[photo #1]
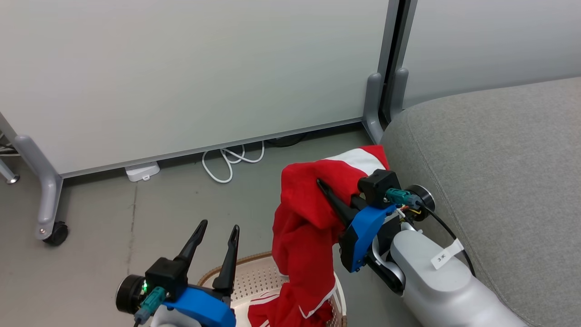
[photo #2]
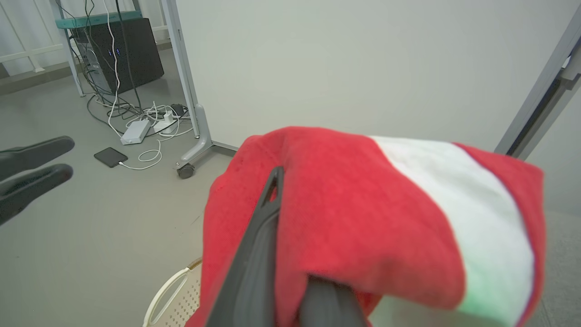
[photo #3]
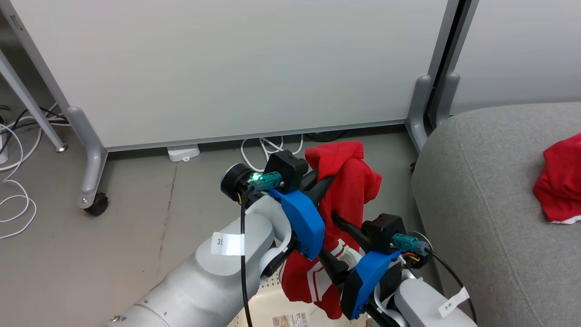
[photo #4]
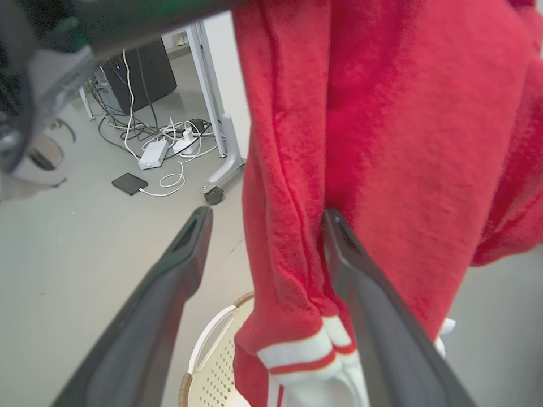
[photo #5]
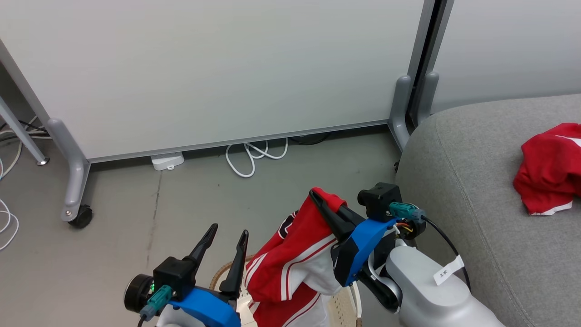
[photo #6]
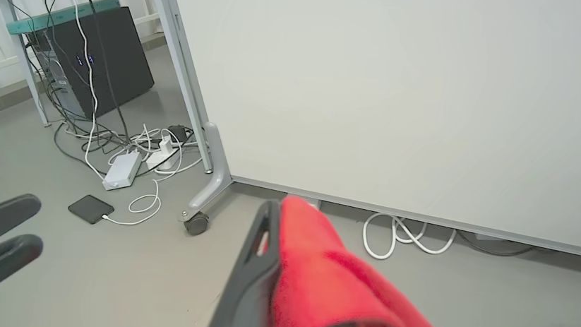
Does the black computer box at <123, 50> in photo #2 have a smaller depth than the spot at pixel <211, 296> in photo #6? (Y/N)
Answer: N
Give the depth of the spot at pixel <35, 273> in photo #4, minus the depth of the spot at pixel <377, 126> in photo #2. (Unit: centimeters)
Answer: 17
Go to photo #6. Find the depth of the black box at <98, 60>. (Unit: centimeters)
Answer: 177
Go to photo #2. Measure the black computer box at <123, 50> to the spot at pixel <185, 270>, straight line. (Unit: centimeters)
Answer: 182
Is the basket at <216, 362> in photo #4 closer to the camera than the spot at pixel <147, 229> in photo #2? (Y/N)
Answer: Y
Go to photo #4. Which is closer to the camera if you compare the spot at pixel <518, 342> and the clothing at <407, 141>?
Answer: clothing at <407, 141>
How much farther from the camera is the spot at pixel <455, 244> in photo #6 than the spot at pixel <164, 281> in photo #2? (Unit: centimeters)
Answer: 19
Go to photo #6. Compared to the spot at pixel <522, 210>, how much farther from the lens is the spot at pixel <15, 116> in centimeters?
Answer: 146
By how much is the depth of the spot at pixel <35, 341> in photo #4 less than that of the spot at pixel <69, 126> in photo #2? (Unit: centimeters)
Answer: 63
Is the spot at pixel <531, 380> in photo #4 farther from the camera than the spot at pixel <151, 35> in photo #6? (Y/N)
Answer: N
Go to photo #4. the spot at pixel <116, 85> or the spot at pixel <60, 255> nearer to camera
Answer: spot at pixel <60, 255>
